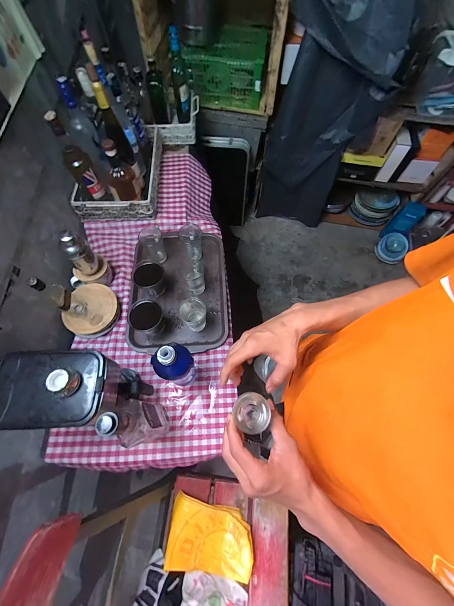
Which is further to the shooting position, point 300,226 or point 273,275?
point 300,226

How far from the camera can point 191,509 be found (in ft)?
2.37

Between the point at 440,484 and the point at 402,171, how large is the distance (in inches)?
65.31

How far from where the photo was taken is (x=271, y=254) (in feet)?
5.39

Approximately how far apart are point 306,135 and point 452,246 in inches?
48.05

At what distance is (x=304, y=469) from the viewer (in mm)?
300

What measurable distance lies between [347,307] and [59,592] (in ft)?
3.42

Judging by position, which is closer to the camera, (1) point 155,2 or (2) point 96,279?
(2) point 96,279

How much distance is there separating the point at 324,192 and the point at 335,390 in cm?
151.9

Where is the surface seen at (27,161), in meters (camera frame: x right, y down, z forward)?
(-0.502, -0.356, 0.623)

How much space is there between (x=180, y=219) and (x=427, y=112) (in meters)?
1.20

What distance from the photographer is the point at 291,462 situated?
299 mm

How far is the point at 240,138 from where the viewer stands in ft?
4.03

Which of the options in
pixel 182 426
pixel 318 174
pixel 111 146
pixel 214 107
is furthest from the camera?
pixel 318 174

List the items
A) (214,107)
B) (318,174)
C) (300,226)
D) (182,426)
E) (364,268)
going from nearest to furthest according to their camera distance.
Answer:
(182,426) → (214,107) → (318,174) → (364,268) → (300,226)

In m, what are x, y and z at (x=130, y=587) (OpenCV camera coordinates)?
(-0.404, 1.193, 1.039)

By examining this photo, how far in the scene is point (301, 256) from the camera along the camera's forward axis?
64.71 inches

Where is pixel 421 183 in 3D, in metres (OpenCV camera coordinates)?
(1.090, -0.668, 1.392)

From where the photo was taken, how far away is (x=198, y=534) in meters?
0.72

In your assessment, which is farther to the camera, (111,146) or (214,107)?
(214,107)

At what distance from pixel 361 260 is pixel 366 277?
12.3cm

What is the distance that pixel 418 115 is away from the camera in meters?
1.10

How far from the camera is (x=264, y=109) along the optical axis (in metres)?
1.15
